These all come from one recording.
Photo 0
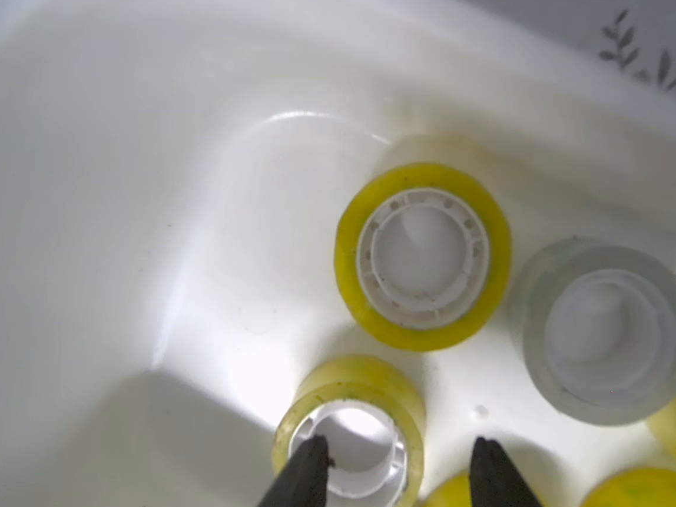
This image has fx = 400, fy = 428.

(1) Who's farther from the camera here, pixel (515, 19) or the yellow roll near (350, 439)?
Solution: the yellow roll near (350, 439)
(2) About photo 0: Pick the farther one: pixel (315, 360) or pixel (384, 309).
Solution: pixel (315, 360)
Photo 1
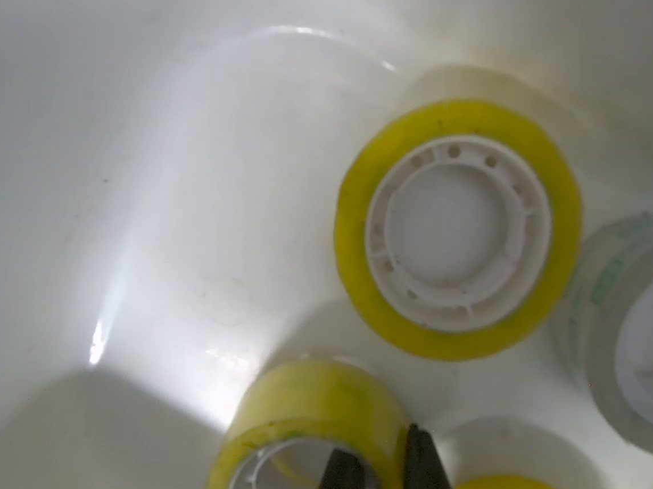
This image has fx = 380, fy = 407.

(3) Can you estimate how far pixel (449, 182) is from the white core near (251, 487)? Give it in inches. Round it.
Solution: 3in
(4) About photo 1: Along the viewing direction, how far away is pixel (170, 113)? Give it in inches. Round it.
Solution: 3in
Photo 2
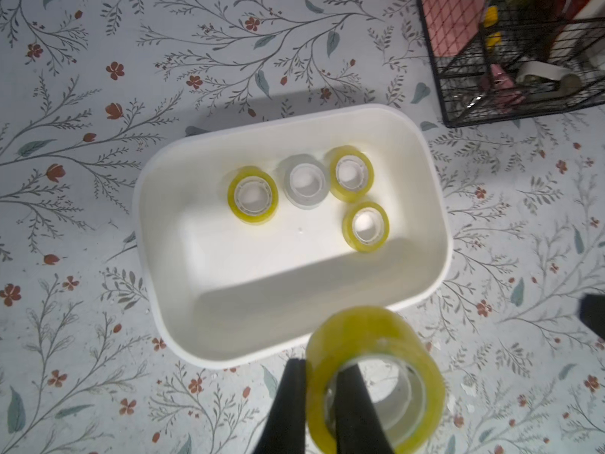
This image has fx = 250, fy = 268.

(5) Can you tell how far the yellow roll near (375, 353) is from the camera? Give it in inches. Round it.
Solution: 3in
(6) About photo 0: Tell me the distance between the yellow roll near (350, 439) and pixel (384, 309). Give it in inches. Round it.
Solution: 2in
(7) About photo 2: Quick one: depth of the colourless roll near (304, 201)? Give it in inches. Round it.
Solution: 10in
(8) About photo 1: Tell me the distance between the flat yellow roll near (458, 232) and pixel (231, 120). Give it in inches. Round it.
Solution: 2in
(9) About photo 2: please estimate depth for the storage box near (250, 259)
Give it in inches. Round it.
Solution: 10in
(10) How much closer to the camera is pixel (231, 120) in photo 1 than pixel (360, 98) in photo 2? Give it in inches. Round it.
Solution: 8in
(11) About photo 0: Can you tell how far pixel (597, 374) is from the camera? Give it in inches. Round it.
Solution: 4in
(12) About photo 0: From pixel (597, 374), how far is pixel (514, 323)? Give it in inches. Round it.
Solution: 1in
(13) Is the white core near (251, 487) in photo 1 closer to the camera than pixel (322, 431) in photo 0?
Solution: yes
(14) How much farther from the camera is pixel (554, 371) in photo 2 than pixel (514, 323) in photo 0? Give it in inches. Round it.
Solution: 7in
